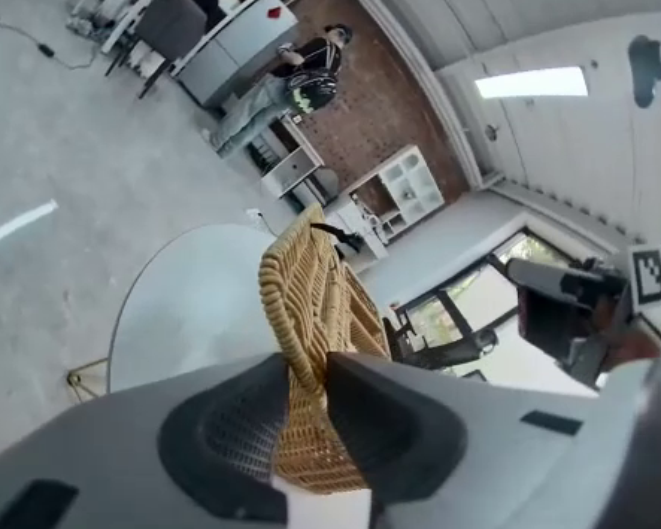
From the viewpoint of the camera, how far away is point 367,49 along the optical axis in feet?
7.47

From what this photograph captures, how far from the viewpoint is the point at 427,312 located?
9.830 feet

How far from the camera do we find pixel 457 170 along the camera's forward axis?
327.3cm

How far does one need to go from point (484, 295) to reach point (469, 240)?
767 mm

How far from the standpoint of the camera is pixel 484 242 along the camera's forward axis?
273.7 centimetres

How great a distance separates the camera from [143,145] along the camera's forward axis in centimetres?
102.8

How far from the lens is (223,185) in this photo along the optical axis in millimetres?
1708

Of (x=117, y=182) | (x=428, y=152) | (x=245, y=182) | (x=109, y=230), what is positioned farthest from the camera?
(x=428, y=152)

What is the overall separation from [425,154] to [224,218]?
309.2 cm

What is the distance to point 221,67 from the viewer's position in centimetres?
182.5

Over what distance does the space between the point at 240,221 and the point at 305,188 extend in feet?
5.46

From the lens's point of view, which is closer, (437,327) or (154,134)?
(154,134)

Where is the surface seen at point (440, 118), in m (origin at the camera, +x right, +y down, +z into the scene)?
(1.661, -2.077, 2.749)

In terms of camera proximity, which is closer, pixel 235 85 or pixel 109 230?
pixel 109 230

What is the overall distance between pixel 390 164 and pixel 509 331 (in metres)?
2.52

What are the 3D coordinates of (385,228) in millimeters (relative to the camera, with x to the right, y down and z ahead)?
(872, -553, 3482)

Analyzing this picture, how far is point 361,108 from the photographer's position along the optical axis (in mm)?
2716

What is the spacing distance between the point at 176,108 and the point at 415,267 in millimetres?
3513

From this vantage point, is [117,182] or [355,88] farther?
[355,88]

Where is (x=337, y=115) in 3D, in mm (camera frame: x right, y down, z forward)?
(143, -2075, 2754)

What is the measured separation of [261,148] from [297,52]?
62.87 inches

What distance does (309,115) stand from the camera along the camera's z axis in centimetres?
272.7

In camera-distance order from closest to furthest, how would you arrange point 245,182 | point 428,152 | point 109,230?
point 109,230, point 245,182, point 428,152
